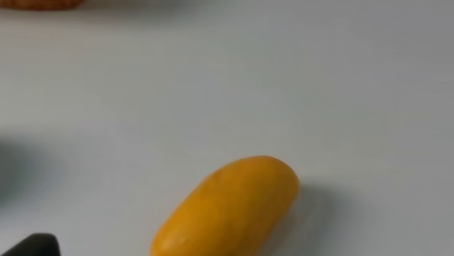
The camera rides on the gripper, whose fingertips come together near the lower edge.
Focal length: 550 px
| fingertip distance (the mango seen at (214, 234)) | 22.3cm |
